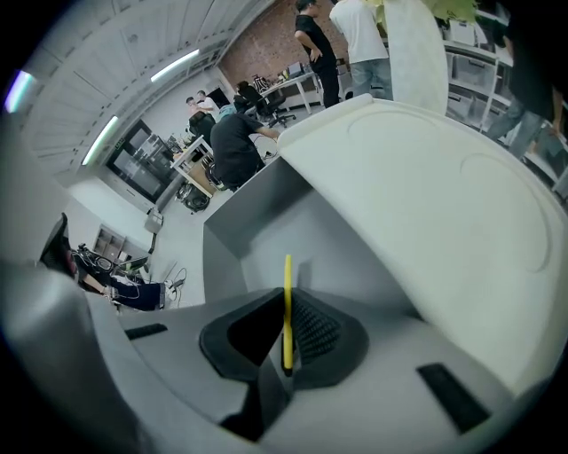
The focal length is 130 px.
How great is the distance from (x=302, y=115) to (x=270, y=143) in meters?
1.082

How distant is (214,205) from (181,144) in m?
1.093

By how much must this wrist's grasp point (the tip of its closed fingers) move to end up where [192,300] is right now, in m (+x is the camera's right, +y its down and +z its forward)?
(-0.963, 0.724, 0.954)

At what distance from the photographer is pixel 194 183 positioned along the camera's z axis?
1.676 meters

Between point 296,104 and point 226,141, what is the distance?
3.043 m

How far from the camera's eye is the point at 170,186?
3.752 m

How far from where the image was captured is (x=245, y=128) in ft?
3.295

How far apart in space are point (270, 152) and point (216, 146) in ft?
3.584

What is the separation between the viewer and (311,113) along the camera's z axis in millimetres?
2190

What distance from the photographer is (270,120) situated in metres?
2.978

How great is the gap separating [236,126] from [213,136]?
0.732 feet

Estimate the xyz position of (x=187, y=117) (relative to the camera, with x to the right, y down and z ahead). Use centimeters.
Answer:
(-326.7, -344.4, 300.8)

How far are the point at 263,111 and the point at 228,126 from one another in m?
1.790

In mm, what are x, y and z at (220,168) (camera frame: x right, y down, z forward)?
(-591, -475, 1041)

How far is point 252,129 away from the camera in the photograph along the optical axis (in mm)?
1048

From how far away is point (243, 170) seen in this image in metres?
1.084

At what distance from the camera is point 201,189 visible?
1.774m

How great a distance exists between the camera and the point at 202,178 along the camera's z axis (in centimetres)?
173.6

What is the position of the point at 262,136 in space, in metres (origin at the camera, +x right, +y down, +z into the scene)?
(-0.555, -1.859, 2.512)
